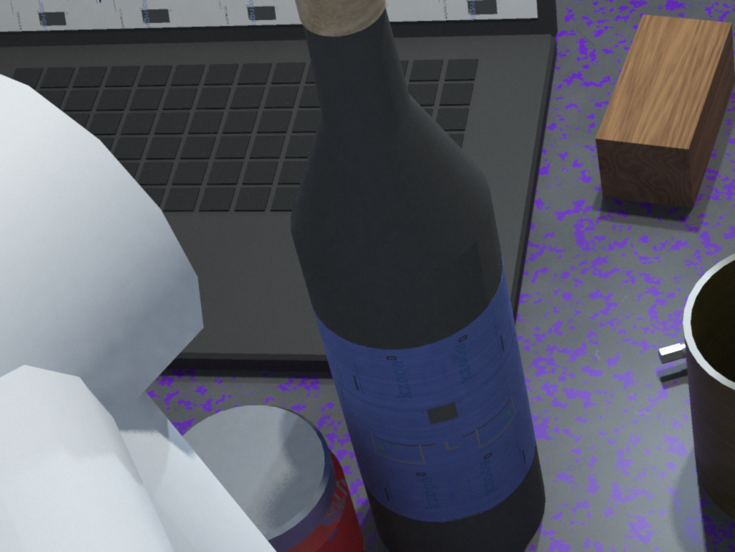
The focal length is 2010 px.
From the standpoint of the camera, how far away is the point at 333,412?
930 millimetres

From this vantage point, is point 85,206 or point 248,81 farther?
point 248,81

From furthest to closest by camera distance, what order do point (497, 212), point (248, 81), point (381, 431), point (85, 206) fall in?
point (248, 81) > point (497, 212) > point (381, 431) > point (85, 206)

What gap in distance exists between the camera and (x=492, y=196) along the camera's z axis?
3.252 ft

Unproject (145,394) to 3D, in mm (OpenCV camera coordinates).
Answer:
(-62, 33, 559)

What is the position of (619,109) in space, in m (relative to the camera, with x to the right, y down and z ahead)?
(0.123, -0.081, 0.977)

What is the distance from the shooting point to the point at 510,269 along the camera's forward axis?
95.6cm

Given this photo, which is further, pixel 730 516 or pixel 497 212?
pixel 497 212

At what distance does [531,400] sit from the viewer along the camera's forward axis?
91.5cm

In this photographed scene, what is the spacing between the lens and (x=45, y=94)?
1.10m

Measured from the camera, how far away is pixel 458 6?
3.512 feet

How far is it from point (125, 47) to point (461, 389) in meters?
0.42

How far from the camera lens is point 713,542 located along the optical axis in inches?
33.31

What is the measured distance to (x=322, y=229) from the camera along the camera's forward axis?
2.379ft

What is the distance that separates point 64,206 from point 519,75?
0.57 meters

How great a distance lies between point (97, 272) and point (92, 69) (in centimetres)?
61.5

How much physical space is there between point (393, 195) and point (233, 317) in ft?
0.89
